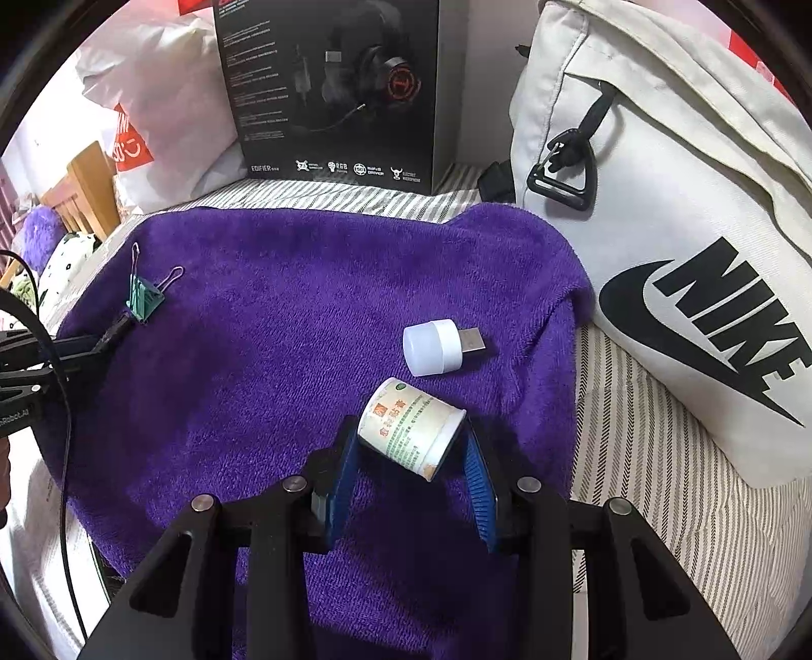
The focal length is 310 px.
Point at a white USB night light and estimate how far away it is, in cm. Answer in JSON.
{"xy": [439, 345], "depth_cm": 12.6}
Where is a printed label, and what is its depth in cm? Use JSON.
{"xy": [411, 429], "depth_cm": 10.0}
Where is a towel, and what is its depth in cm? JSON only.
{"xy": [254, 356], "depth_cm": 14.7}
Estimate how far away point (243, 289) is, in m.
0.17
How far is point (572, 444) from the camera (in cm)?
9.2
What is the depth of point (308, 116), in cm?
20.2
